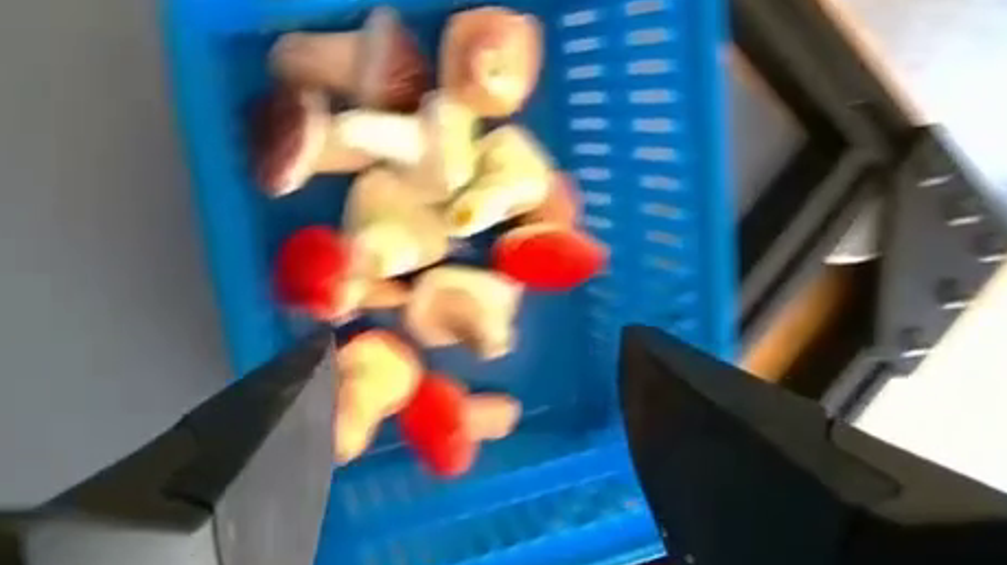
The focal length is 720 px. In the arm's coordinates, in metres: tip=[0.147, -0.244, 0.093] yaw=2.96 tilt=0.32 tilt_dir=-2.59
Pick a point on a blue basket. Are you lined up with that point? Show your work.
Blue basket: at (441, 550)
Going straight down, the gripper lands at: (374, 282)
Error right in the image ≈ 0.016 m
Error up in the image ≈ -0.069 m
Image right, in the arm's axes = (cos(yaw), sin(yaw)) = (cos(2.96), sin(2.96)) = (-0.984, 0.181)
Image up, in the arm's axes = (-sin(yaw), cos(yaw)) = (-0.181, -0.984)
Move = error right × image right + error up × image up = 0.016 × (-0.984, 0.181) + (-0.069) × (-0.181, -0.984) = (-0.003, 0.071) m
New position = tip + move = (0.147, -0.244) + (-0.003, 0.071) = (0.144, -0.173) m
Distance to move = √((-0.003)² + 0.071²) = 0.071 m
Lined up (within 0.02 m)? 0.071 ≥ 0.02, so no
